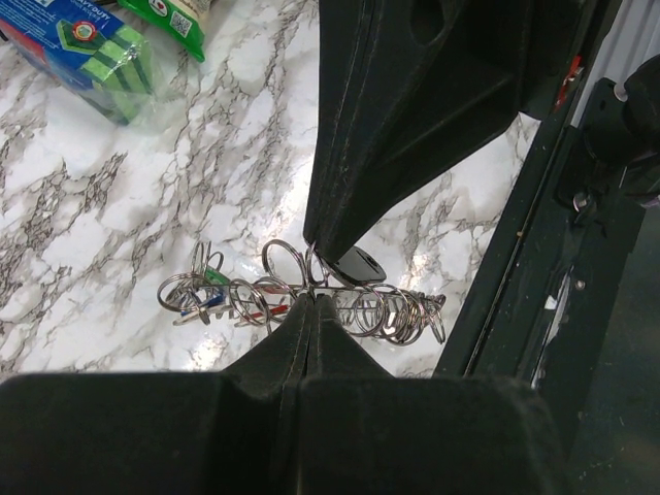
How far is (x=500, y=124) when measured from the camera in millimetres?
132

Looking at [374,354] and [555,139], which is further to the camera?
[555,139]

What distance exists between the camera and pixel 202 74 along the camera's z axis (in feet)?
1.431

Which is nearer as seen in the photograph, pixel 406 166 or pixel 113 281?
pixel 406 166

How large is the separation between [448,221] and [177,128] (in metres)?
0.305

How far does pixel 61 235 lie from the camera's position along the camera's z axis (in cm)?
37.3

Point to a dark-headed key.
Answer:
(361, 266)

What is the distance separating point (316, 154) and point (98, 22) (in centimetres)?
35.1

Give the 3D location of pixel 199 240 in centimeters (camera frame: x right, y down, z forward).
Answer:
(-13.0, -1.1, 39.4)

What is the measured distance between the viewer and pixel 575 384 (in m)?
0.425

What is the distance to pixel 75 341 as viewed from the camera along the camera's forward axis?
35.5cm

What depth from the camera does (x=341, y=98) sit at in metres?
0.108

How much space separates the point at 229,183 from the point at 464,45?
332 millimetres

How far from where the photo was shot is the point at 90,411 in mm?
32

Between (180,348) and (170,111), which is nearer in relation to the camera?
(180,348)

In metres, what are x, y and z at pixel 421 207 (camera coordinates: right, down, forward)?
(0.097, -0.049, 0.444)

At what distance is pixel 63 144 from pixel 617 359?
0.621m

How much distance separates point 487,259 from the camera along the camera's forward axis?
0.445m
